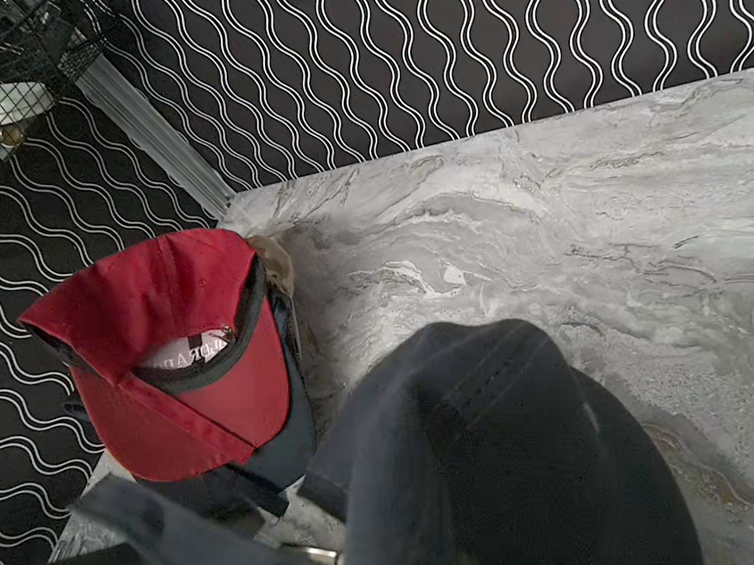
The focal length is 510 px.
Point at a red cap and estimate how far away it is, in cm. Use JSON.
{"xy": [177, 288], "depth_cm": 52.5}
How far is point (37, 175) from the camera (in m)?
0.689
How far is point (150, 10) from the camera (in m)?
0.674
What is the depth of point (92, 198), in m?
0.749
